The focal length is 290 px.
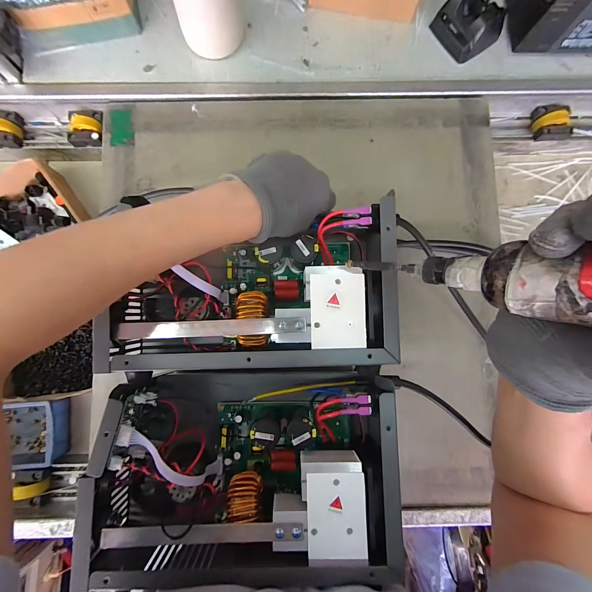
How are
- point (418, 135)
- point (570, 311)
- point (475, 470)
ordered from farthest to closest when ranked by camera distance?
point (418, 135) > point (475, 470) > point (570, 311)

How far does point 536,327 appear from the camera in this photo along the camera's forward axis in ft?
0.54

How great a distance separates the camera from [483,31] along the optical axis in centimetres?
46.0

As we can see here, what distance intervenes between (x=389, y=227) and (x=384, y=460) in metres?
0.21

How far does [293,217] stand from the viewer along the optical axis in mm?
273

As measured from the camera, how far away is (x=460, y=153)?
471 millimetres

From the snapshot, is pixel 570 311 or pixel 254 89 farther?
pixel 254 89

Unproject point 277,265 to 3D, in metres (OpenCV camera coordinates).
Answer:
(-0.023, -0.034, 0.343)

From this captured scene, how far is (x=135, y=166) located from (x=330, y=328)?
15.57 inches

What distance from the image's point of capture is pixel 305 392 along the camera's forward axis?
0.31 meters

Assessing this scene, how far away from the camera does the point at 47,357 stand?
0.45m

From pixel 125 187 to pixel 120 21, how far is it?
24.9 centimetres

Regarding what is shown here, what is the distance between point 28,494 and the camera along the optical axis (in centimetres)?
38.5

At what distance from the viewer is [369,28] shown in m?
0.49

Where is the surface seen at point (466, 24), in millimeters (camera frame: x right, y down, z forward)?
(255, -406, 462)

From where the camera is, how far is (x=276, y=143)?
1.499ft

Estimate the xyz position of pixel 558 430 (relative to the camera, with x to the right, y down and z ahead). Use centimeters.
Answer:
(18.4, 9.5, 20.8)

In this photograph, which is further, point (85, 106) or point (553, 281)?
point (85, 106)

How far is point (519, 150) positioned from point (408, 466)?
1.863 ft

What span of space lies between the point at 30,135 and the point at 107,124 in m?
0.17

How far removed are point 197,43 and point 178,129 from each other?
0.13m

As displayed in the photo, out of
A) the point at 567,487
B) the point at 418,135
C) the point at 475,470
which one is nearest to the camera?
the point at 567,487

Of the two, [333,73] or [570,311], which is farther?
[333,73]
